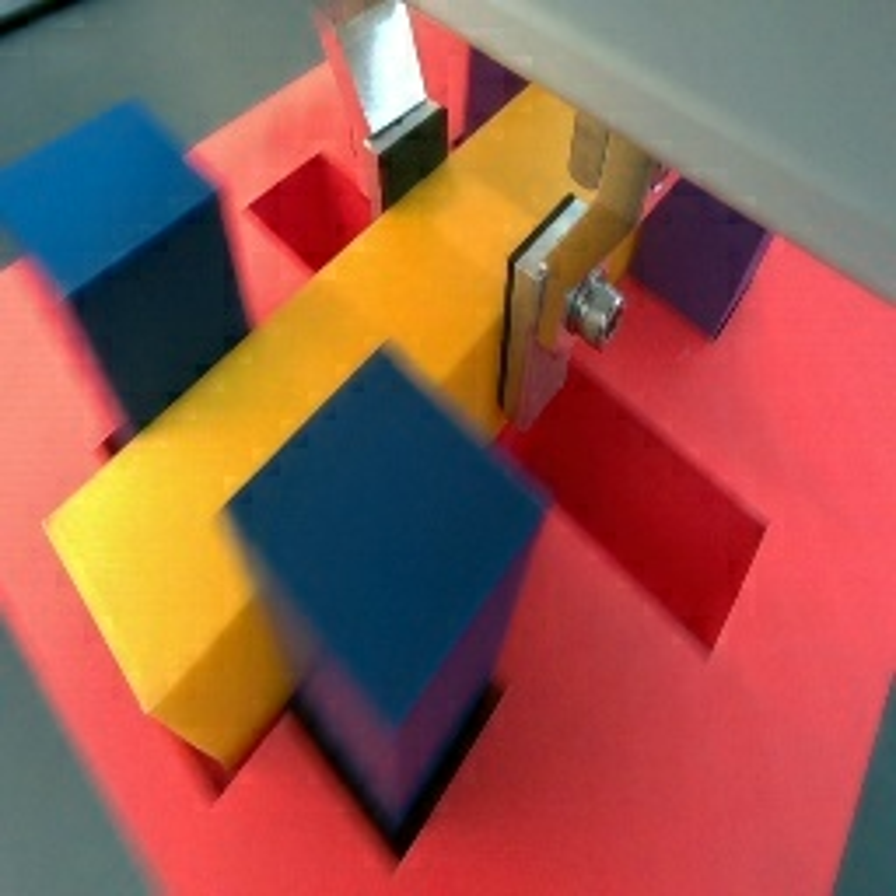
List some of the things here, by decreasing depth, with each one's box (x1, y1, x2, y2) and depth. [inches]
purple block: [466, 49, 528, 136]; 6.8 in
purple block: [630, 178, 770, 336]; 5.9 in
red board with slots: [0, 70, 896, 896]; 4.6 in
blue block: [0, 102, 248, 430]; 3.4 in
blue block: [228, 350, 542, 826]; 2.6 in

